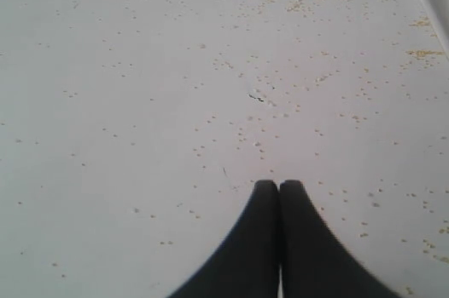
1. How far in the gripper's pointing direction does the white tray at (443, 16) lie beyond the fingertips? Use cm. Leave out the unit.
26.9
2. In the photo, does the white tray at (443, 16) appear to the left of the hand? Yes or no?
no
